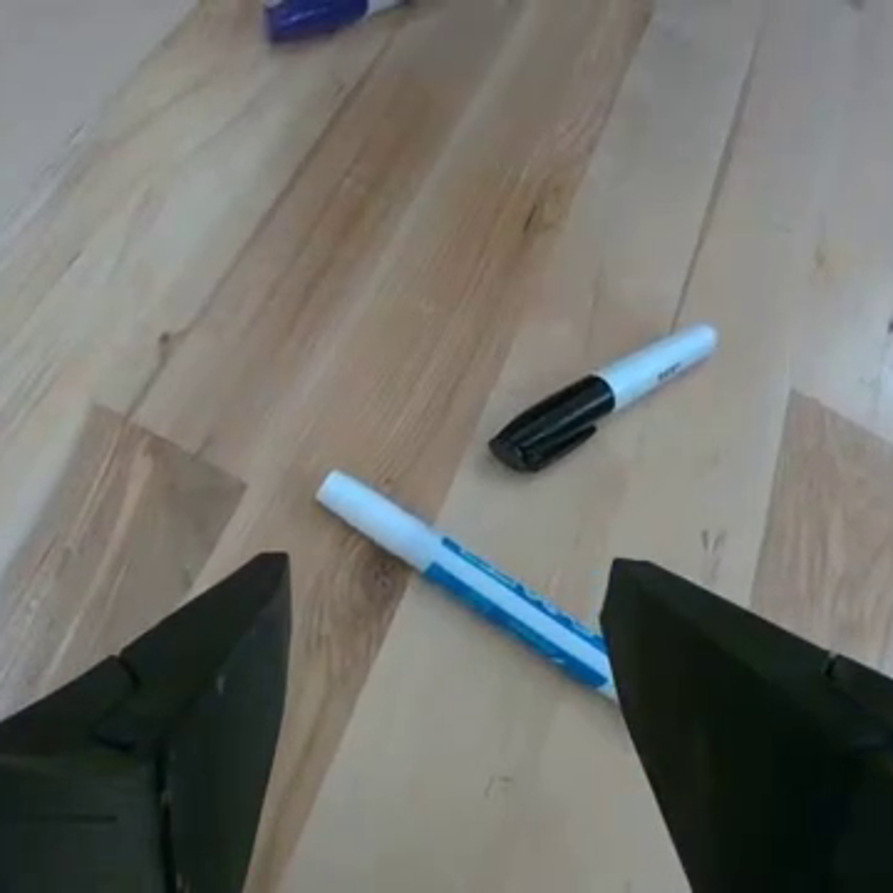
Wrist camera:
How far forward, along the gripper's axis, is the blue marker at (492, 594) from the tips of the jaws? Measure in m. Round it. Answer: 0.07
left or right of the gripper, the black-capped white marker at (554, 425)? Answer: right
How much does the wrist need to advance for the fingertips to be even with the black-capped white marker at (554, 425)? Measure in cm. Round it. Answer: 10
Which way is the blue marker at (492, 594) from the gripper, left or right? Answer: right
